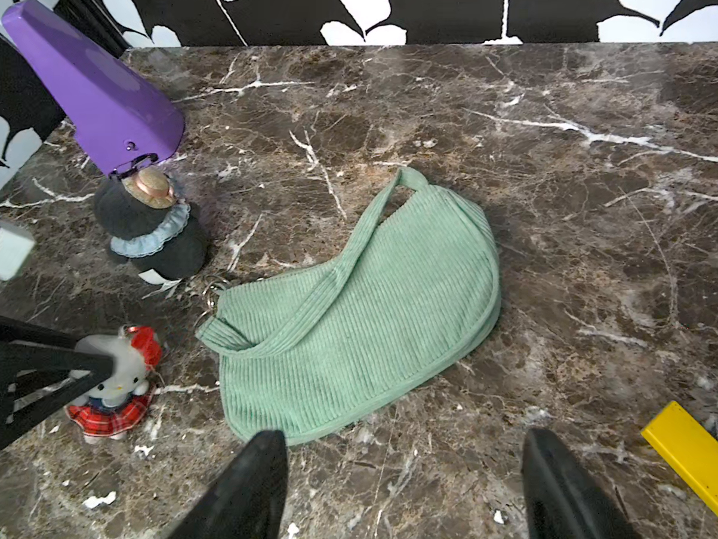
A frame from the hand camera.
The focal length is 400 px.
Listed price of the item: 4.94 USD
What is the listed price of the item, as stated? 4.94 USD
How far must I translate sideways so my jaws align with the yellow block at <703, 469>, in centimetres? Right: 18.6 cm.
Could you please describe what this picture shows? A green corduroy bag lies on a brown marbled surface, with small figures and a purple object to its left and a yellow object at the right edge.
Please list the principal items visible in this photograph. Green bag, kitty figure, dark hat-topped figure, purple object, yellow object
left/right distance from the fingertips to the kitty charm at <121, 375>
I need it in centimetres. Left: 23.0 cm.
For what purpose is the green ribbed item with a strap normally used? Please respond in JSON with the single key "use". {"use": "carrying personal belongings"}
